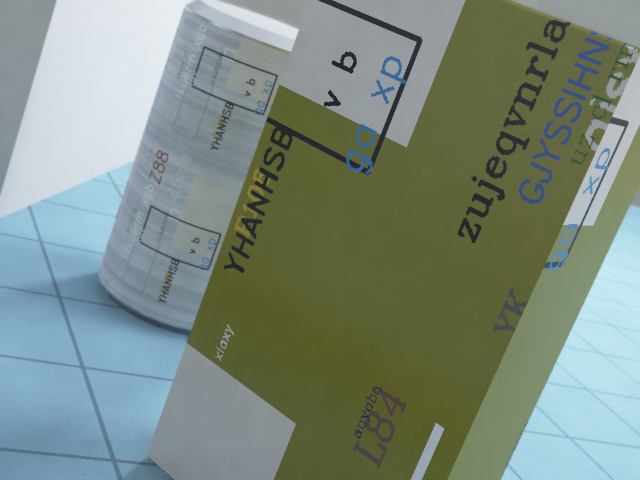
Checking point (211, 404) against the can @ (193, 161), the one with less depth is point (211, 404).
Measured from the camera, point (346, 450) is 25 cm away.
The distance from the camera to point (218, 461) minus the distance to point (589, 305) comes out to -40 cm.
